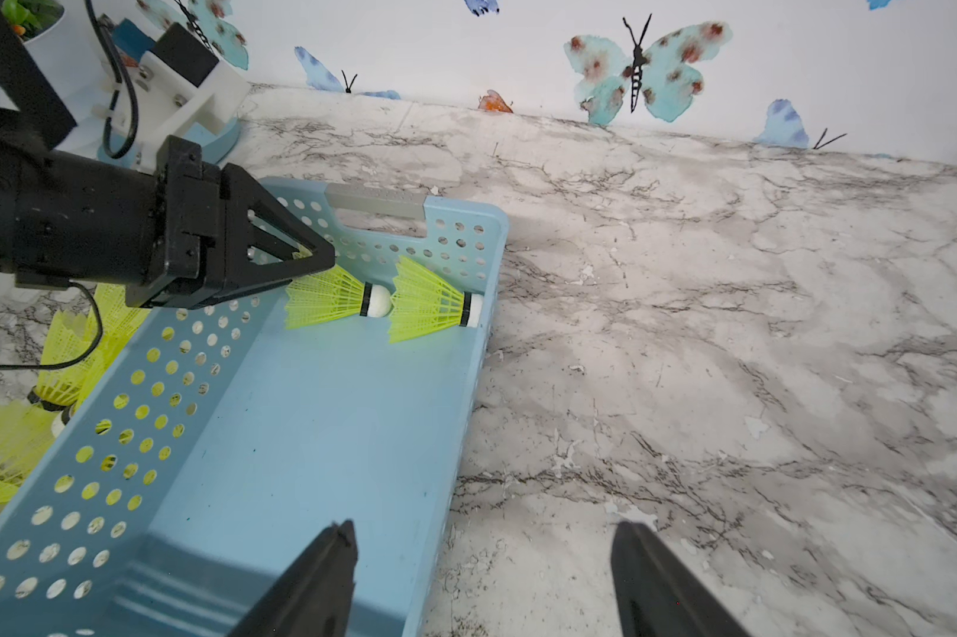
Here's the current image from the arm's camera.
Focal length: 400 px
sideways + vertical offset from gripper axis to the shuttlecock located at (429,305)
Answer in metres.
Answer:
You'd move 0.035 m to the left and 0.033 m down.
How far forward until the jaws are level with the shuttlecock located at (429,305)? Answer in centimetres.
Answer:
Still 21.0 cm.
